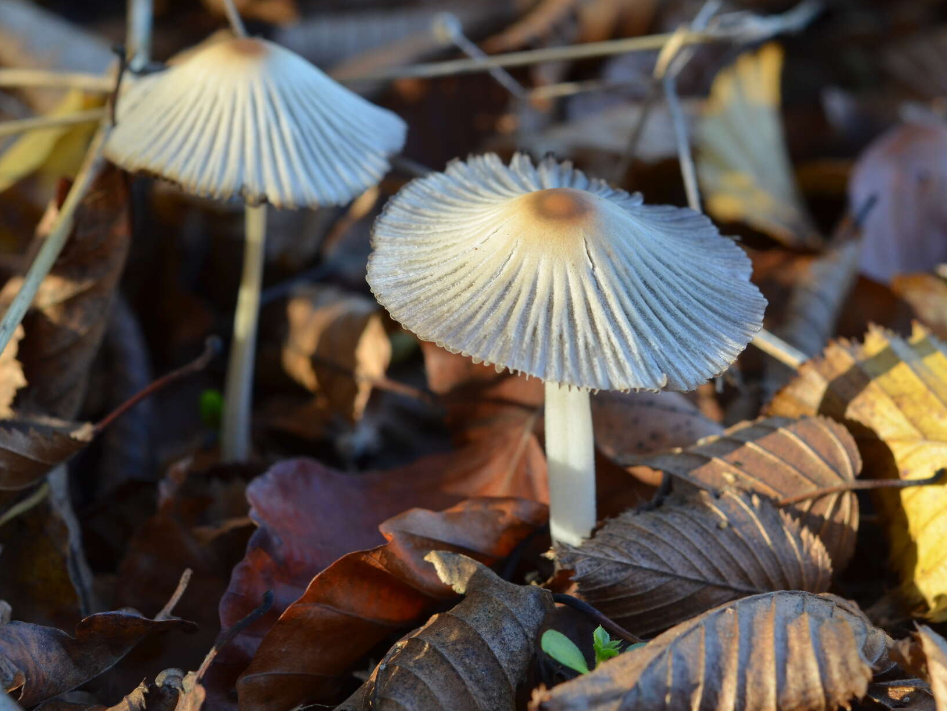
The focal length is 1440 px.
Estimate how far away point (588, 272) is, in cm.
14.6
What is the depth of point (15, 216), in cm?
21.0
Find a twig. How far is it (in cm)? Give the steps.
Position in the image: (614, 48)
Endpoints: (343, 80), (818, 11)
Span in the image = √((818 − 343)² + (80 − 11)²) = 480 px
True span ≈ 6.9 cm
Distance = focal length × true span ÷ span in the image = 1440 × 6.9 ÷ 480 = 20.7 cm
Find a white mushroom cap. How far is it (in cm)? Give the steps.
Position in the image: (563, 276)
Endpoints: (374, 233), (760, 323)
Span in the image = √((760 − 374)² + (323 − 233)²) = 396 px
True span ≈ 4.0 cm
Distance = focal length × true span ÷ span in the image = 1440 × 4.0 ÷ 396 = 14.5 cm
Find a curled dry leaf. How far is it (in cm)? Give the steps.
Position in the image: (693, 558)
Endpoints: (560, 566), (821, 544)
Span in the image = √((821 − 560)² + (566 − 544)²) = 262 px
True span ≈ 2.8 cm
Distance = focal length × true span ÷ span in the image = 1440 × 2.8 ÷ 262 = 15.4 cm
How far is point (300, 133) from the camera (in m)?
0.173
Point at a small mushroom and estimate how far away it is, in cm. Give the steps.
Position in the image: (252, 157)
Endpoints: (245, 457), (249, 39)
Span in the image = √((249 − 245)² + (457 − 39)²) = 418 px
True span ≈ 5.0 cm
Distance = focal length × true span ÷ span in the image = 1440 × 5.0 ÷ 418 = 17.2 cm
